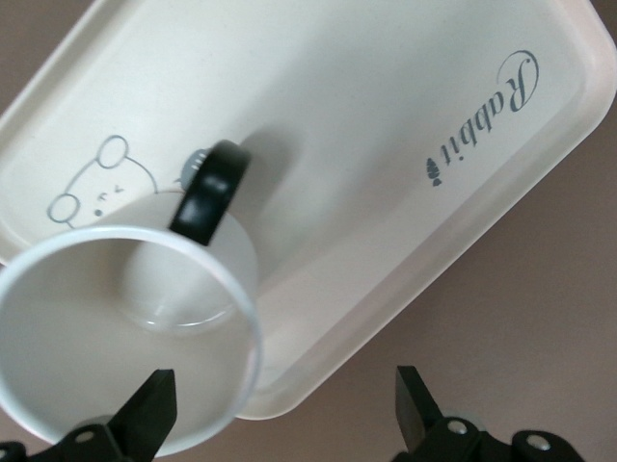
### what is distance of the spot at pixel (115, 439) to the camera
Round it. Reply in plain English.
That's 0.11 metres.

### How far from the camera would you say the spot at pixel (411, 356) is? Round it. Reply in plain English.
The camera is 0.25 metres from the spot at pixel (411, 356).

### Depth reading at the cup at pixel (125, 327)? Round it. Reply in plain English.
Roughly 0.20 metres from the viewpoint.

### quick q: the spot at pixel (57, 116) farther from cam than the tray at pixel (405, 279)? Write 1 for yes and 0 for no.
0

